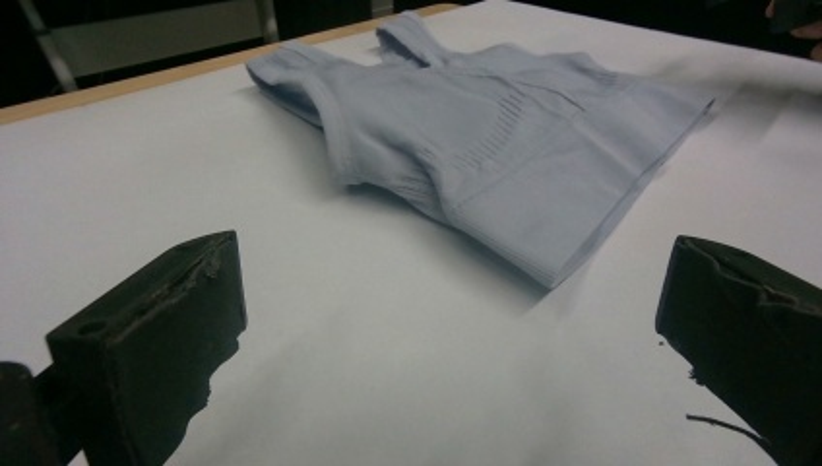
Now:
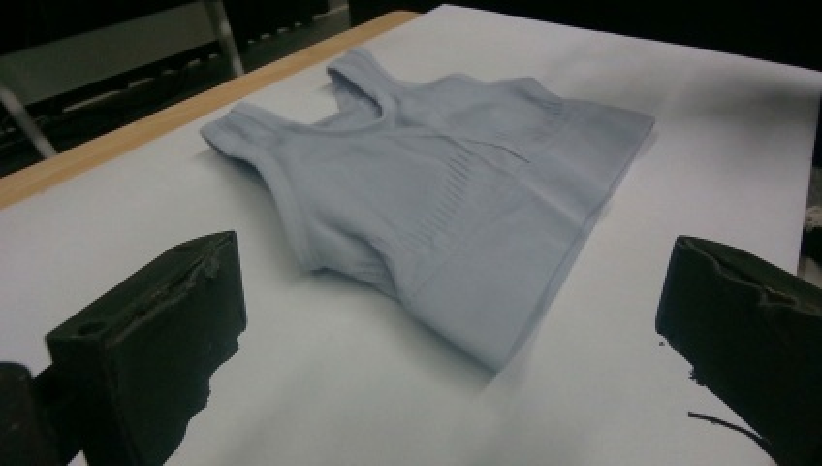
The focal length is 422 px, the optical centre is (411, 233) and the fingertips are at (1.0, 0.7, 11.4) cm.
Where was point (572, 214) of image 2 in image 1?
[628, 165]
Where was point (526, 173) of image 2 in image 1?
[581, 119]
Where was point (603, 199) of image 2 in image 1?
[660, 159]
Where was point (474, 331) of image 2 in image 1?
[525, 244]
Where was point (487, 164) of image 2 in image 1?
[541, 106]
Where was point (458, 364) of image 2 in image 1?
[502, 283]
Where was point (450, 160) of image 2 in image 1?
[502, 99]
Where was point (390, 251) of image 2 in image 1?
[437, 162]
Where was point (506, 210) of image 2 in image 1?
[559, 150]
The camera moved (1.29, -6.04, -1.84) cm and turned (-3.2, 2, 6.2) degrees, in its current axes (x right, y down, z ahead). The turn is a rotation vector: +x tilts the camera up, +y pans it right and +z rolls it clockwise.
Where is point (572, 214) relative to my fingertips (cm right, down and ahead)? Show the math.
Same point in image 1: (628, 165)
Lens distortion: small
Without the rotation = (628, 165) rotated by (3.2, -2, -6.2) degrees = (602, 120)
Parallax in y = 120 - 214 = -94 px
Pixels from centre = 120 - 233 = -113 px
Depth = (focal length * move down - pixels from centre * move ahead) / parallax = (422 * (-6.04) - (-113) * (-1.84)) / (-94) = (-2548.88 - 207.92) / (-94) = -2756.8 / (-94) = 29.3 cm
Right of the camera = (x - centre x) * depth / focal length = (572 - 411) * 29.3 / 422 = 11.2 cm
Down from the camera = (y - centre y) * depth / focal length = (214 - 233) * 29.3 / 422 = -1.3 cm
From the fingertips = (right, down, depth) - fingertips = (11.2, -1.3, 29.3) - (1.0, 0.7, 11.4) = (10.2, -2.0, 17.9) cm
Between the fingers? no
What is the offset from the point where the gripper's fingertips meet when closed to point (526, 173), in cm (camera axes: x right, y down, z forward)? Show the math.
Same point in image 1: (581, 119)
Lens distortion: small
Without the rotation = (581, 119) rotated by (3.2, -2, -6.2) degrees = (552, 78)
Parallax in y = 78 - 173 = -95 px
Pixels from centre = 78 - 233 = -155 px
Depth = (focal length * move down - pixels from centre * move ahead) / parallax = (422 * (-6.04) - (-155) * (-1.84)) / (-95) = (-2548.88 - 285.2) / (-95) = -2834.08 / (-95) = 29.8 cm
Right of the camera = (x - centre x) * depth / focal length = (526 - 411) * 29.8 / 422 = 8.1 cm
Down from the camera = (y - centre y) * depth / focal length = (173 - 233) * 29.8 / 422 = -4.2 cm
From the fingertips = (right, down, depth) - fingertips = (8.1, -4.2, 29.8) - (1.0, 0.7, 11.4) = (7.1, -4.9, 18.4) cm
Between the fingers? no
